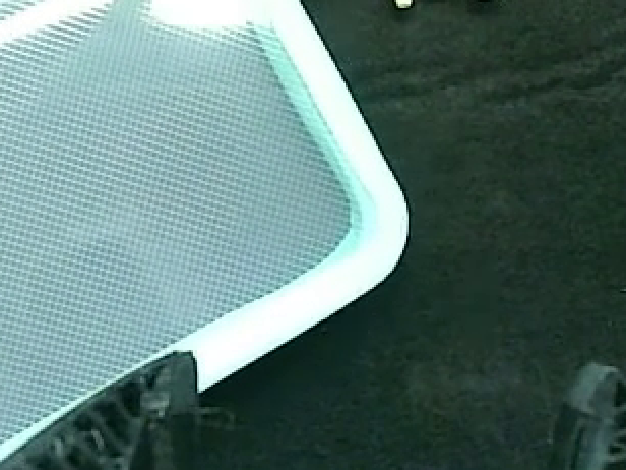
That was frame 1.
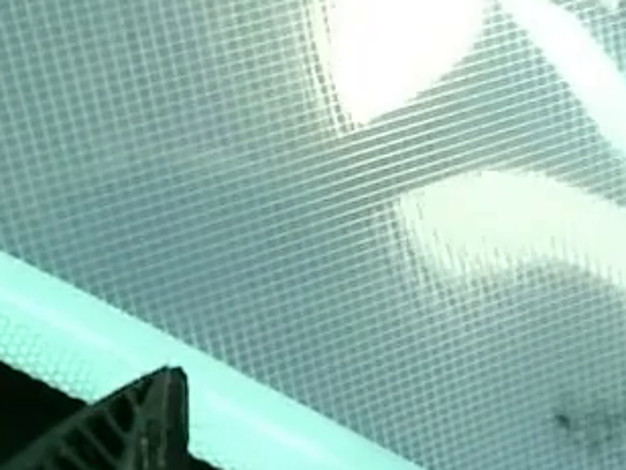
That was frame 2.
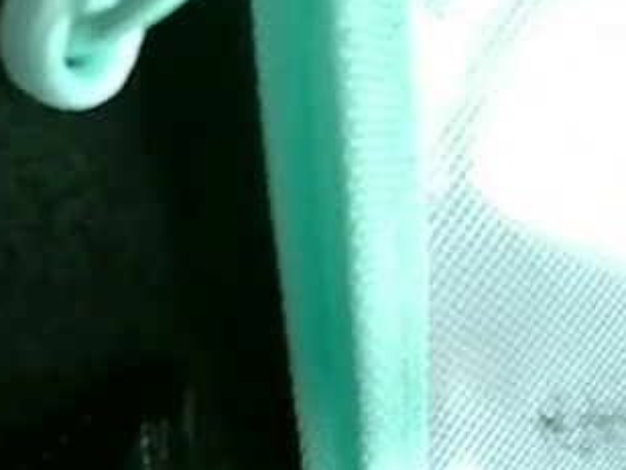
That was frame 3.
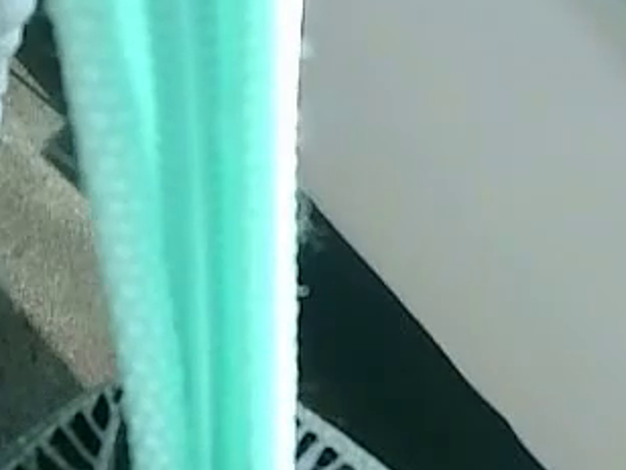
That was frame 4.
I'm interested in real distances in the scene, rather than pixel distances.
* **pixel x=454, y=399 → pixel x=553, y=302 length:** 4.1 inches.
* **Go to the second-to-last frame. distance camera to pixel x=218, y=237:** 5.3 inches.
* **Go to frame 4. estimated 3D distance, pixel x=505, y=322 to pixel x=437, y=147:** 4.7 inches.
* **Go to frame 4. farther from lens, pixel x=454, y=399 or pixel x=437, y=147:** Pixel x=454, y=399.
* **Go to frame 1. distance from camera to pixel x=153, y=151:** 7.6 inches.
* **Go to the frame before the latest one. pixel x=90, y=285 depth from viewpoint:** 4.7 inches.
